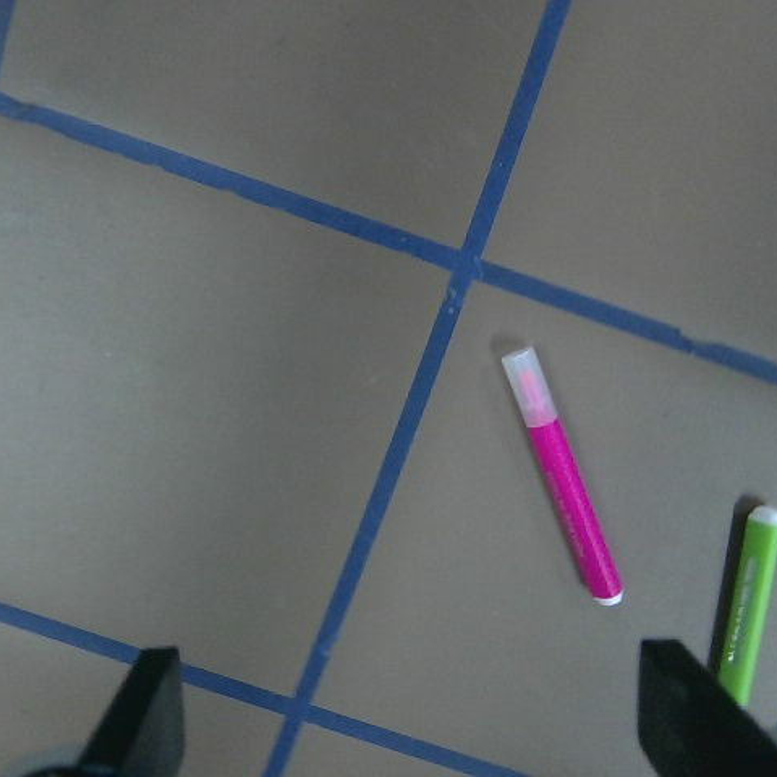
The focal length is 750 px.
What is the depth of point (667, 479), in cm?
36.4
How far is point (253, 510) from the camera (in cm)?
37.0
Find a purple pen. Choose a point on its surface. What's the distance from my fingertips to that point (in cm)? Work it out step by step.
Where the fingertips would meet: pixel (405, 659), depth ≈ 16.0 cm
Purple pen: pixel (525, 371), depth ≈ 35.0 cm
Ahead = object depth − fingertip depth = 35.0 − 16.0 = 19.0 cm
Right of the fingertips ≈ 7.0 cm
Down from the fingertips ≈ -6.6 cm
Total distance = √(ahead² + right² + down²) = √(19.0² + 7.0² + (-6.6)²) = 21.3 cm
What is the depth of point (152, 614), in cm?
37.9
